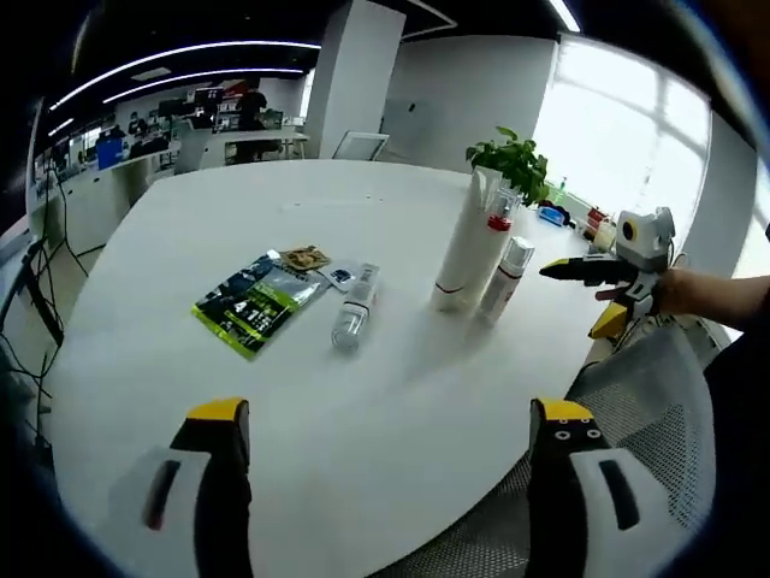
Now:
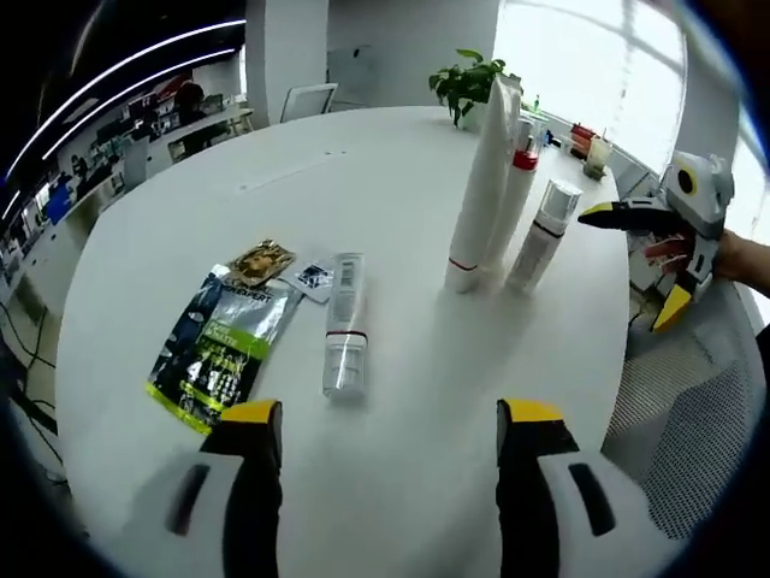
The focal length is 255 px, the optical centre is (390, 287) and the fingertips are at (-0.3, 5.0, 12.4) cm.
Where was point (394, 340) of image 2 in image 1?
[386, 330]
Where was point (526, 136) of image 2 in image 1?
[502, 207]
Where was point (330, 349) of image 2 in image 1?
[345, 311]
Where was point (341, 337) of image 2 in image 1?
[355, 306]
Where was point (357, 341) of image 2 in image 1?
[365, 312]
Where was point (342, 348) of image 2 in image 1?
[354, 312]
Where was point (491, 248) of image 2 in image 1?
[468, 284]
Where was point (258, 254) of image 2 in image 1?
[303, 253]
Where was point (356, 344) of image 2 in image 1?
[364, 313]
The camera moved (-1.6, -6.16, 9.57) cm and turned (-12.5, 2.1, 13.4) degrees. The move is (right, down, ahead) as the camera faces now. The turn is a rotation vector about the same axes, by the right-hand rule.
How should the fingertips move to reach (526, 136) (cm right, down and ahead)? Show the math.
Match in image 1: (502, 207)
Lens distortion: too large to triangulate
Estimated depth ≈ 16.0 cm
Right of the camera ≈ 11.2 cm
Down from the camera ≈ -12.4 cm
Offset = (right, down, depth) - fingertips = (11.2, -12.4, 16.0) - (-0.3, 5.0, 12.4) = (11.5, -17.4, 3.6) cm
Would closing now pinch that exact spot? no
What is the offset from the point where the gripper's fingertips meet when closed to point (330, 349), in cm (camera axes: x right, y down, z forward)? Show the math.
Match in image 1: (345, 311)
Lens distortion: small
Corrected for the turn = (345, 311) rotated by (12.5, -2.1, -13.4) degrees = (336, 267)
Parallax in y = 267 - 349 = -82 px
Pixels from centre = 267 - 287 = -20 px
Depth = (focal length · move down - pixels from centre · move ahead) / parallax = (255 · (-6.16) - (-20) · 9.57) / (-82) = (-1570.8 - (-191.4)) / (-82) = -1379.4 / (-82) = 16.8 cm
Right of the camera ≈ -4.1 cm
Down from the camera ≈ 4.2 cm
Offset = (right, down, depth) - fingertips = (-4.1, 4.2, 16.8) - (-0.3, 5.0, 12.4) = (-3.8, -0.8, 4.4) cm
Would closing now pinch that exact spot? no
